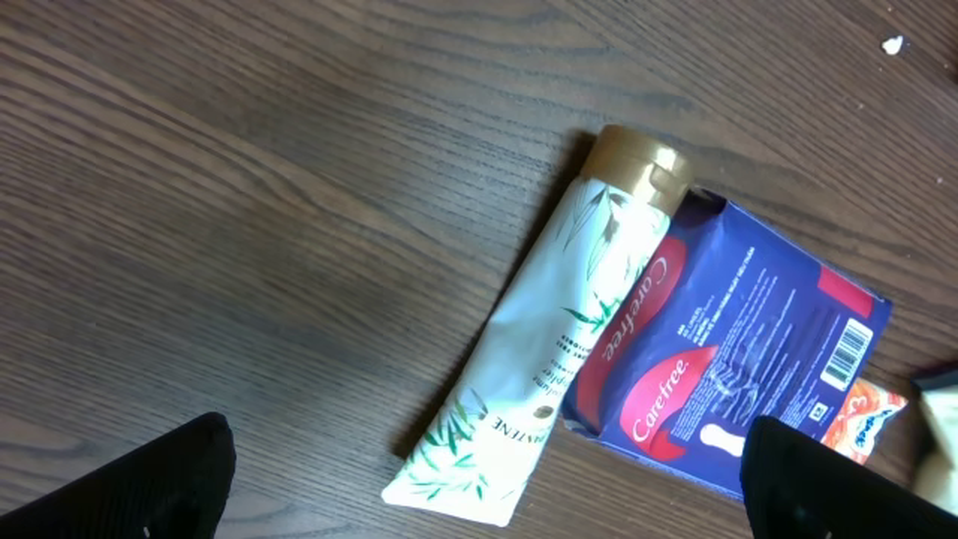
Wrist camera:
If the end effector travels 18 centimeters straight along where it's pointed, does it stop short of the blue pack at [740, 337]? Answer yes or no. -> No
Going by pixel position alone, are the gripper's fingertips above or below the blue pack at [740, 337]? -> Below
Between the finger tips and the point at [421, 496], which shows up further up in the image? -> The finger tips
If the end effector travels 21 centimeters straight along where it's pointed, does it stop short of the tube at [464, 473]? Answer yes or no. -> No
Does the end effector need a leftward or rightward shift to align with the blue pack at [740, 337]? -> right
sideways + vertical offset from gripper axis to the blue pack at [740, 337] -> 11.5 centimeters right; 4.8 centimeters down
